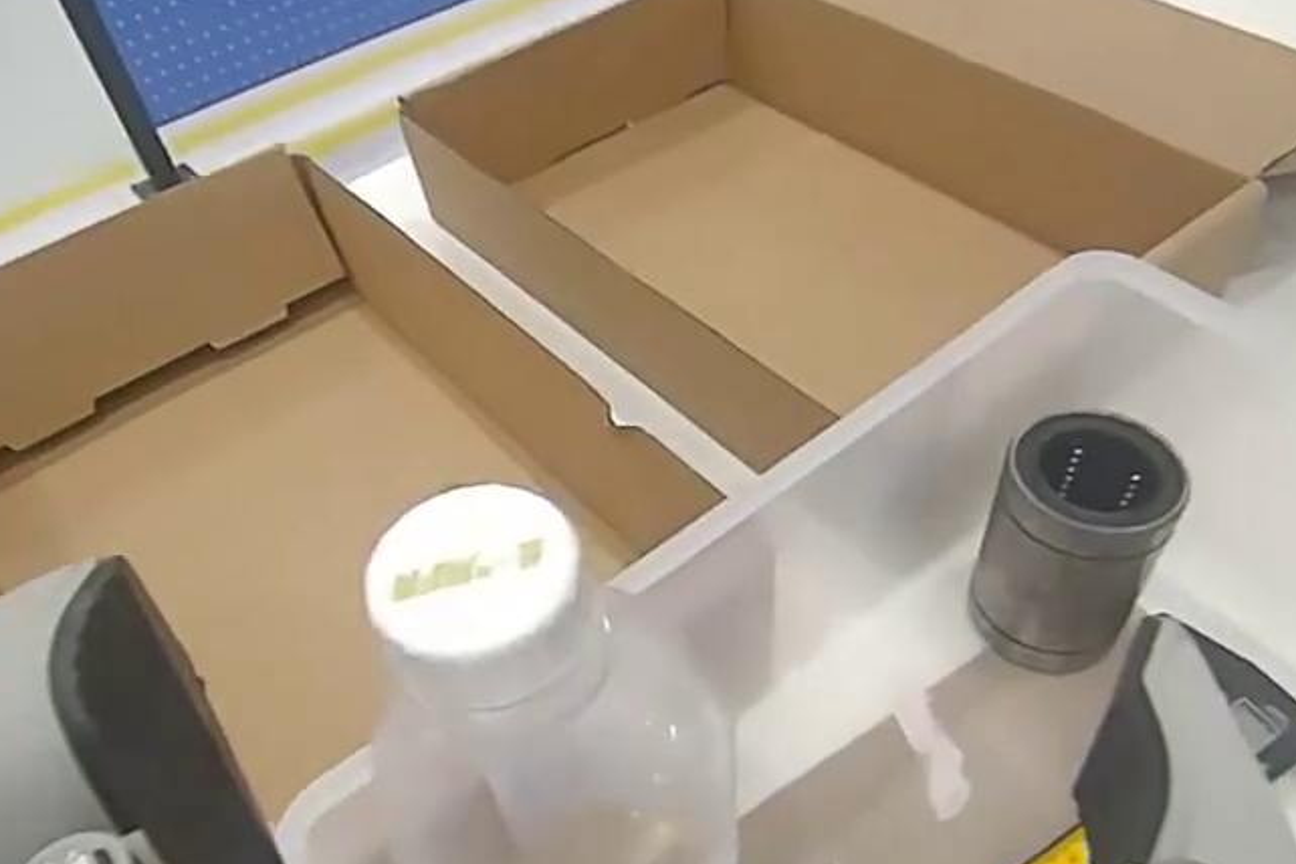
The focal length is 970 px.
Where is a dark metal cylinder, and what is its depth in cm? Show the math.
Position in the image: (1034, 578)
Endpoints: (1009, 660), (1125, 418)
Span in pixels = sqrt((1125 - 1009)^2 + (660 - 418)^2) = 268 px
Real span: about 8.3 cm
Distance = focal length * real span / span in pixels = 970 * 8.3 / 268 = 30.0 cm
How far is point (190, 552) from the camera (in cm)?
38.0
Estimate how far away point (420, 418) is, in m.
0.414
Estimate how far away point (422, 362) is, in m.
0.437
